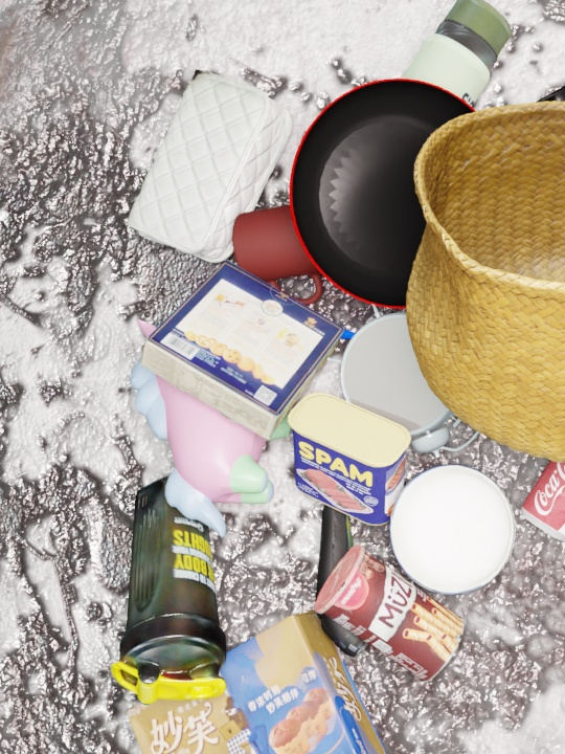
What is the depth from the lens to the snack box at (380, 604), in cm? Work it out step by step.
Edges: (330, 573), (454, 656)
Actual span across the view ≈ 13.6 cm
Span in the image = sqrt((454 - 330)^2 + (656 - 573)^2) = 149 px
Focal length ≈ 960 px
Depth = focal length * actual span / span in the image = 960 * 13.6 / 149 = 87.6 cm
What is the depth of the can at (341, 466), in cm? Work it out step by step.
Edges: (287, 419), (405, 471)
Actual span across the view ≈ 12.3 cm
Span in the image = sqrt((405 - 287)^2 + (471 - 419)^2) = 129 px
Depth = focal length * actual span / span in the image = 960 * 12.3 / 129 = 91.5 cm
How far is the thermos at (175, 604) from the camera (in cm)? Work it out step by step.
Edges: (164, 478), (155, 701)
Actual span across the view ≈ 21.5 cm
Span in the image = sqrt((164 - 155)^2 + (701 - 478)^2) = 223 px
Depth = focal length * actual span / span in the image = 960 * 21.5 / 223 = 92.6 cm
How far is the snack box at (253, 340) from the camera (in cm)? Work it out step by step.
Edges: (167, 318), (300, 398)
Actual span across the view ≈ 15.1 cm
Span in the image = sqrt((300 - 167)^2 + (398 - 318)^2) = 155 px
Depth = focal length * actual span / span in the image = 960 * 15.1 / 155 = 93.5 cm
